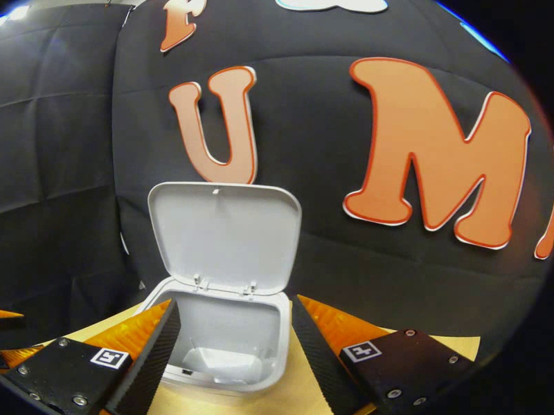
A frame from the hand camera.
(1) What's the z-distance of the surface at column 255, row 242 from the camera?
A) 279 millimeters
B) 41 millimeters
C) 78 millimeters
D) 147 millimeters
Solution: A
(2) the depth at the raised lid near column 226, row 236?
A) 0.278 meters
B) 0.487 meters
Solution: A
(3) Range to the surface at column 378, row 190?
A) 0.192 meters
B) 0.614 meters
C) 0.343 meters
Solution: C
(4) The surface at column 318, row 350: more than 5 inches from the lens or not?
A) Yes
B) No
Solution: B
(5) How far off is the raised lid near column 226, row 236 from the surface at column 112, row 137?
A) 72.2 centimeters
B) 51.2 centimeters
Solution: A
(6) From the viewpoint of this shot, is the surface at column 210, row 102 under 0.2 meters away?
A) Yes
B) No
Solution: B
